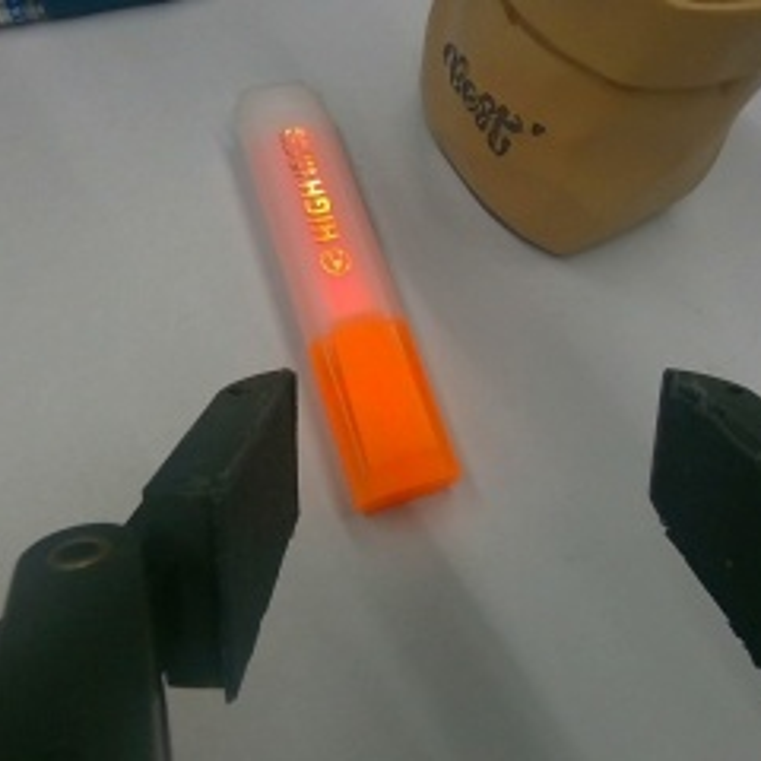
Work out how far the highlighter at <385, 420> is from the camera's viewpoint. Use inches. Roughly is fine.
roughly 6 inches
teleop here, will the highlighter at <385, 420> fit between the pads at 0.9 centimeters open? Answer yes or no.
no
